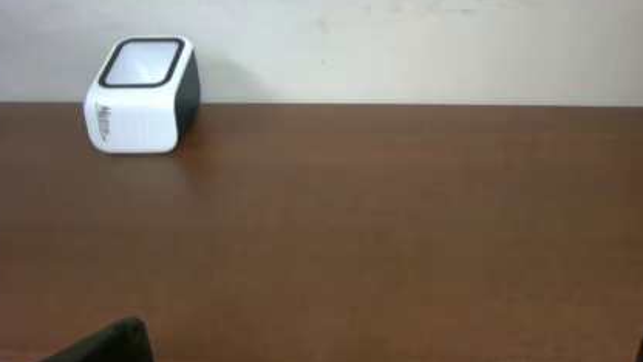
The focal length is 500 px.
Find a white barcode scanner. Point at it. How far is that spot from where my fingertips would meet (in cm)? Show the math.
Where the fingertips would meet: at (390, 347), depth ~ 9.5 cm
White barcode scanner: at (142, 95), depth ~ 49.1 cm
Forward = object depth - fingertip depth = 49.1 - 9.5 = 39.6 cm
Right of the fingertips ~ -24.4 cm
Down from the fingertips ~ -10.1 cm
Distance = sqrt(forward**2 + right**2 + down**2) = sqrt(39.6**2 + (-24.4)**2 + (-10.1)**2) = 47.6 cm
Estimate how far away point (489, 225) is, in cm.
41.0
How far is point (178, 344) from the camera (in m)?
0.304
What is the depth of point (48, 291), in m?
0.342
